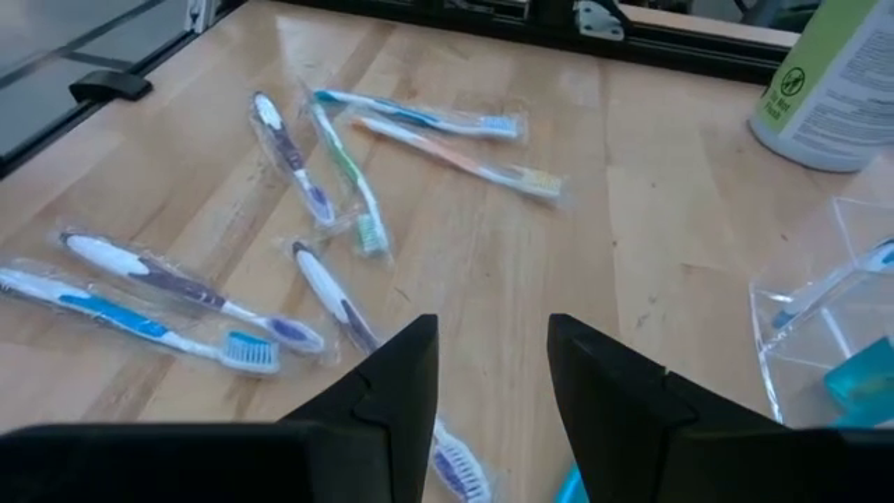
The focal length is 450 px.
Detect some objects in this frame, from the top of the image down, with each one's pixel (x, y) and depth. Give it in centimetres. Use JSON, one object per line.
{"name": "green and white canister", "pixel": [829, 106], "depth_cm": 36.6}
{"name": "blue toothbrush", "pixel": [500, 127], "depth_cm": 38.2}
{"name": "purple toothbrush", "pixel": [273, 133], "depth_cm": 36.0}
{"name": "green toothbrush", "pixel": [372, 232], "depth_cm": 29.4}
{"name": "purple toothbrush", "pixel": [101, 253], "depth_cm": 26.0}
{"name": "clear plastic container", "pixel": [827, 298], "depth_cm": 25.2}
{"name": "blue toothbrush", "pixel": [242, 352], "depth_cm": 22.4}
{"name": "teal plastic object", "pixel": [862, 384], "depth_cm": 23.2}
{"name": "purple toothbrush", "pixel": [454, 463], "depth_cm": 19.6}

